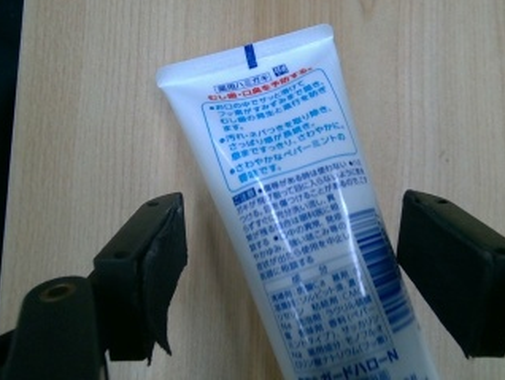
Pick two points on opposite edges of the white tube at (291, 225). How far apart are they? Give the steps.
True span ~ 4.1 cm
Opposite edges: (234, 243), (375, 199)
Span in pixels = sqrt((375 - 234)**2 + (243 - 199)**2) = 148 px
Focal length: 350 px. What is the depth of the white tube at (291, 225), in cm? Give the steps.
Distance from the camera = focal length * true span / span in pixels = 350 * 4.1 / 148 = 9.7 cm
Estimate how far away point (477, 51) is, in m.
0.130
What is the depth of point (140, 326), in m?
0.067
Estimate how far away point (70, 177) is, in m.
0.119
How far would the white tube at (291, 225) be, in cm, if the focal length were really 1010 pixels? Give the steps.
Distance from the camera = focal length * true span / span in pixels = 1010 * 4.1 / 148 = 28.0 cm
